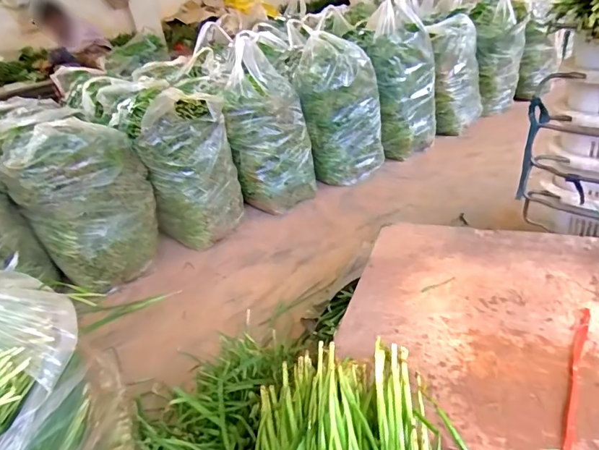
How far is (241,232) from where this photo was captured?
150.5cm

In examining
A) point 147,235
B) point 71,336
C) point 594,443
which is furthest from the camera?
point 147,235

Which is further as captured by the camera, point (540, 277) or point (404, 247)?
point (404, 247)

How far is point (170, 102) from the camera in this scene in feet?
3.978

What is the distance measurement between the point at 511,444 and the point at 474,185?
1.332m

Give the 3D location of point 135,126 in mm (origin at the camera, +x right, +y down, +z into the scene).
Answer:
(-500, -298, 1294)

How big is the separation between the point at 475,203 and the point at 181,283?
1.034 metres

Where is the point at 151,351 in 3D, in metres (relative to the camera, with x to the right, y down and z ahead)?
(-0.377, 0.323, 1.082)

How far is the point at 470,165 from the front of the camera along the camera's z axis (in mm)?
1773

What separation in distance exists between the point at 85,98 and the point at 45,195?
1.934ft

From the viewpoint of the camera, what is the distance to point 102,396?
60.4 centimetres

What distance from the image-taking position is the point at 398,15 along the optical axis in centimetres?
167.0

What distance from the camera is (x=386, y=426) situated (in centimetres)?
37.1

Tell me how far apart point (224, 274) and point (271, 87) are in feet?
2.251

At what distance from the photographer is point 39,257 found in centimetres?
122.5

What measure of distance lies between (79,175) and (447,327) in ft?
3.505

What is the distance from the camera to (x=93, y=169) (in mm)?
1214

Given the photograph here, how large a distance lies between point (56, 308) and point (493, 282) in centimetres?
59.2

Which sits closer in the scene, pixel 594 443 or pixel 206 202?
pixel 594 443

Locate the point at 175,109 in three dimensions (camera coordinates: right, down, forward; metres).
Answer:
(-0.366, -0.340, 1.251)

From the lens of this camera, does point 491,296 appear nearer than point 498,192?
Yes

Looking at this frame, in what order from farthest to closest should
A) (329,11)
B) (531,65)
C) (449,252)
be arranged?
(531,65) > (329,11) > (449,252)

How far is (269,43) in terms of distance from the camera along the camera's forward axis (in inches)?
72.23
